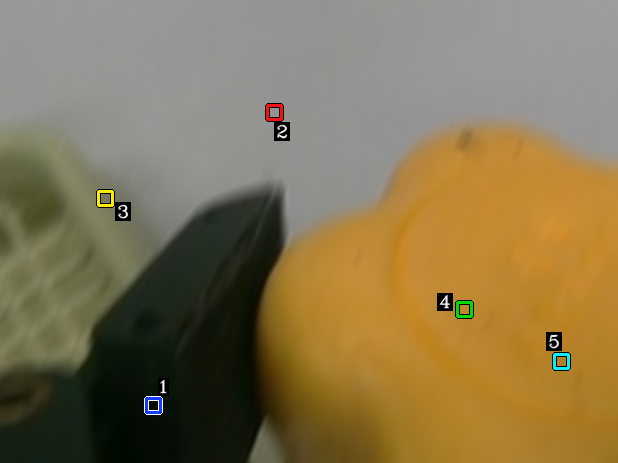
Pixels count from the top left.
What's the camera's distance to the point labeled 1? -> 70 millimetres
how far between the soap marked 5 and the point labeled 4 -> 10 millimetres
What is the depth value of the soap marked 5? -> 66 millimetres
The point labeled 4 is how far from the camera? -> 70 millimetres
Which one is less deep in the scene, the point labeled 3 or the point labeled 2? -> The point labeled 3
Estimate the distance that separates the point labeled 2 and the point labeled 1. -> 165 millimetres
